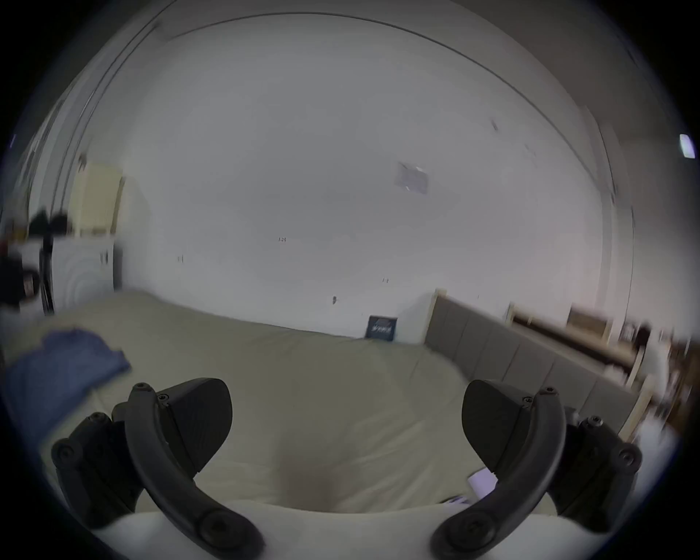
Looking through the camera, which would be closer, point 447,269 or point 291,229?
point 291,229

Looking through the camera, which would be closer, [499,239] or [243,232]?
[243,232]

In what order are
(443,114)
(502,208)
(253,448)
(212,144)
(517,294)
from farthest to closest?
1. (517,294)
2. (502,208)
3. (443,114)
4. (212,144)
5. (253,448)

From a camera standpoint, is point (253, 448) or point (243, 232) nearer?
point (253, 448)

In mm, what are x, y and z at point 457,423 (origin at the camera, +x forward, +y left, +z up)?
(482, -331, -440)

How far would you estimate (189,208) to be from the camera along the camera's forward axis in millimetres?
948

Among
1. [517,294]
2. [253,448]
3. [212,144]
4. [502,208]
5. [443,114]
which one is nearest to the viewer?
[253,448]

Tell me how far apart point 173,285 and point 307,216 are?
958 mm

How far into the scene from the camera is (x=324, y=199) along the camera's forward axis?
1.072 metres

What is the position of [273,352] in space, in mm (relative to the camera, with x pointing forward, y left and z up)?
(778, 311, -295)

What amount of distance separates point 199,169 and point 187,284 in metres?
0.709

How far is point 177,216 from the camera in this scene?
93.9 cm

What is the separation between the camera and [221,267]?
1.031 meters

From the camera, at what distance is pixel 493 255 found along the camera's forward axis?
1.282 meters

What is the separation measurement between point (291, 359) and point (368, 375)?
0.306 meters

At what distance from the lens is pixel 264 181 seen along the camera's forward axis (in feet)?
3.301

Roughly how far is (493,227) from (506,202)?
283 mm

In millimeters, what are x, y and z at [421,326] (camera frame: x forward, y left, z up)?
(1257, -458, -297)

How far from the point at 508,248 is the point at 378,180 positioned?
1130mm

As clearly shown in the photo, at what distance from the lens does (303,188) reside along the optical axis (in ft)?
3.428

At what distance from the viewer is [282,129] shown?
97.0 centimetres

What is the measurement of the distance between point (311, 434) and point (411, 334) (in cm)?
96.9

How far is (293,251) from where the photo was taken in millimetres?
1087
